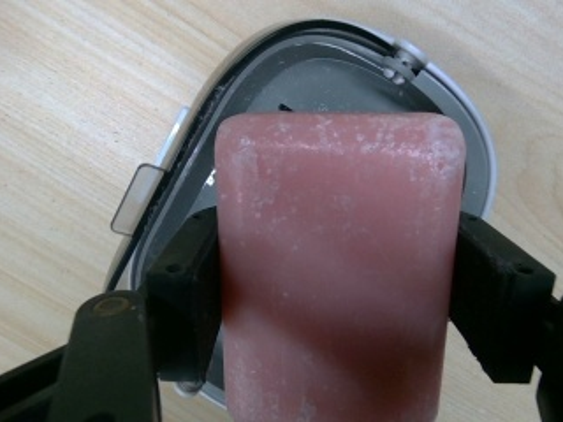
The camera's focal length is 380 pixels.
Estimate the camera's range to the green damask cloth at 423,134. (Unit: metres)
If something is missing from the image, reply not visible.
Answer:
not visible
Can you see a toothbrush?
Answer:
no
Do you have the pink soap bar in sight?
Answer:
yes
